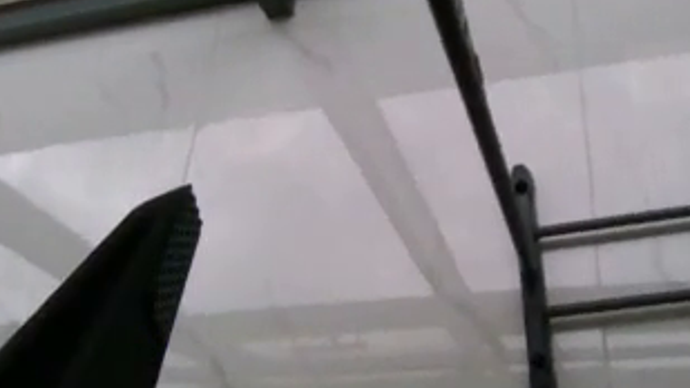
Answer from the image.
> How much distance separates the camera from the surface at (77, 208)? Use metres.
1.67
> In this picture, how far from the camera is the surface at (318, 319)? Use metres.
1.34
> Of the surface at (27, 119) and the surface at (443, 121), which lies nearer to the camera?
surface at (443, 121)
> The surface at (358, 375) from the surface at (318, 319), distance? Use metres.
0.14
